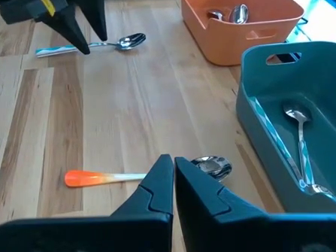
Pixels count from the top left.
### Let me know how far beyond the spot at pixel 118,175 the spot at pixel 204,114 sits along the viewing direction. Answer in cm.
6.5 cm.

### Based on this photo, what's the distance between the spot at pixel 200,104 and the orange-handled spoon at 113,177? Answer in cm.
Estimated: 15.3 cm.

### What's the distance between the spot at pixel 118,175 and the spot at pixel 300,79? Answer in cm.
It's about 26.3 cm.

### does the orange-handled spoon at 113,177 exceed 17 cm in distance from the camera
Yes.

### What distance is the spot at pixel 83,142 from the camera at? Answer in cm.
28.1 cm or so.

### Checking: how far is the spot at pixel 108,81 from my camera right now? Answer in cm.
35.0 cm from the camera.

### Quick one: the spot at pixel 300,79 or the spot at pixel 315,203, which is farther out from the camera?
That would be the spot at pixel 300,79.

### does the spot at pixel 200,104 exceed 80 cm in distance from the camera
No.

